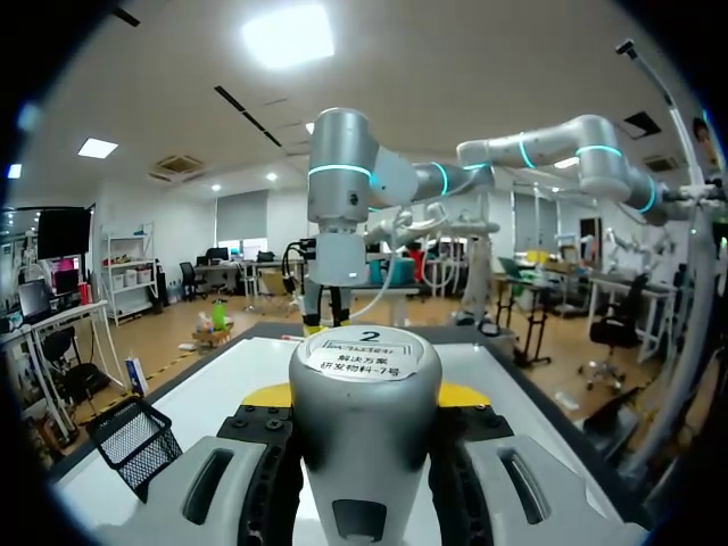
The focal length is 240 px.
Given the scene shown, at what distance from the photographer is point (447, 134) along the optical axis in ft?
9.223

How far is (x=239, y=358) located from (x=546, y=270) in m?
4.454

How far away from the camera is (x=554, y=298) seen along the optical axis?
10.387 ft

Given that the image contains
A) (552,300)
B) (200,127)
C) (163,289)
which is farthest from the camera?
(163,289)

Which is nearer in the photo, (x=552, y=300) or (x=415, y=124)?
(x=415, y=124)

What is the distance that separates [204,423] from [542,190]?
5.589 metres

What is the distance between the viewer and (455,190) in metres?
0.575

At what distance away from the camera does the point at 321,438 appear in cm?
6.4

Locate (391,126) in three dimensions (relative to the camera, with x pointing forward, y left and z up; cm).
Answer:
(271.3, -28.7, 205.5)

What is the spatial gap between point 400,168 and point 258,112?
9.008 ft

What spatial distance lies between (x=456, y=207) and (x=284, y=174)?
3.523 meters

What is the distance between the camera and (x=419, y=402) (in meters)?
0.065

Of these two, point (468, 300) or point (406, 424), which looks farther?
point (468, 300)

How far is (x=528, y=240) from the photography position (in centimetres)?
404.5

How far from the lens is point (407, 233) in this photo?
154.1 centimetres

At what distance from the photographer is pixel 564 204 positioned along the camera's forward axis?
12.362 ft

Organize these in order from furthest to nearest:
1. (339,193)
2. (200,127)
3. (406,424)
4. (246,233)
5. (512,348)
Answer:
(246,233)
(200,127)
(512,348)
(339,193)
(406,424)

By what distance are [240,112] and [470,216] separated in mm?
2704

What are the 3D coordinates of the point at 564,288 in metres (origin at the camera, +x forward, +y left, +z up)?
(3.084, -3.272, -0.110)

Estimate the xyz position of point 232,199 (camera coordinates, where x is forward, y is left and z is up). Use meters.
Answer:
(4.867, 3.297, 1.972)

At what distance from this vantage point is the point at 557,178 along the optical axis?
10.771ft

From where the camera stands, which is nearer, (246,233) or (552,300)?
(552,300)

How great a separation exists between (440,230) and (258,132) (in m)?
2.770
